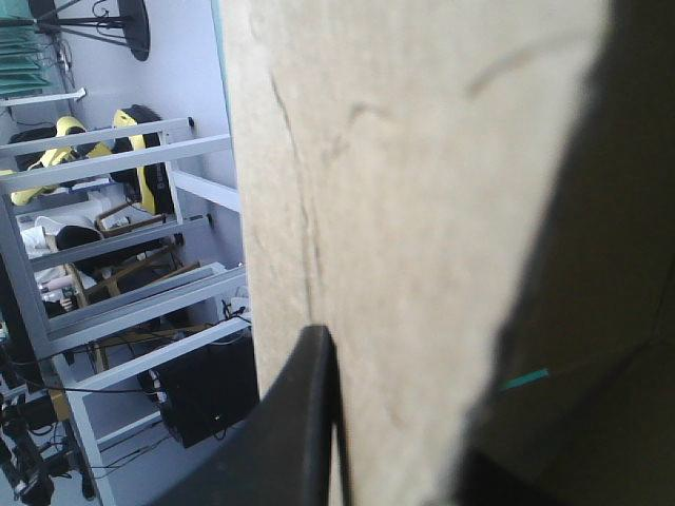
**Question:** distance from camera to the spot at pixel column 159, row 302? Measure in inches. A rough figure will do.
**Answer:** 116

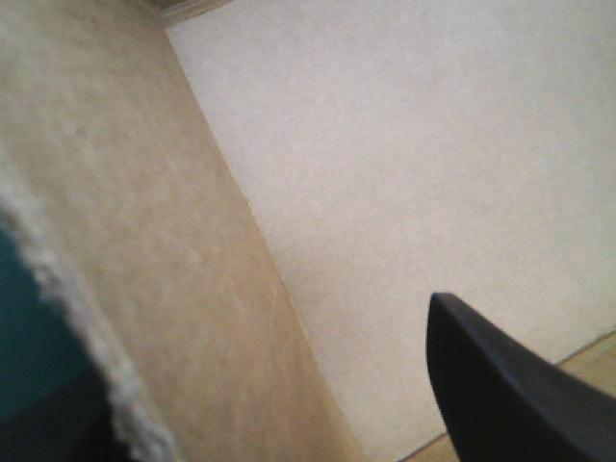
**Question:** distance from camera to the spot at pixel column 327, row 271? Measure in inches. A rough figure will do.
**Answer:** 7

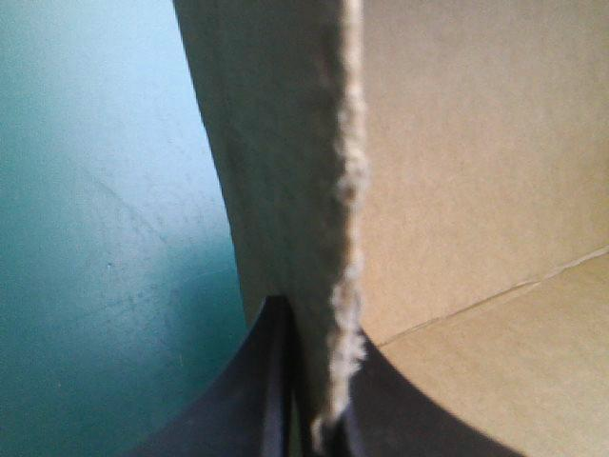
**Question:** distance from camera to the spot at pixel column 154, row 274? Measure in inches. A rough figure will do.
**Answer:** 12

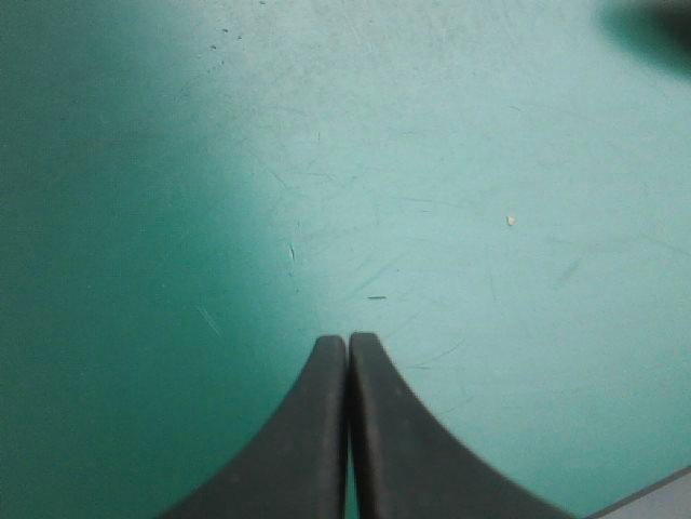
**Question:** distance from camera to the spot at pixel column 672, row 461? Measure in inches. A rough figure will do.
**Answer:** 10

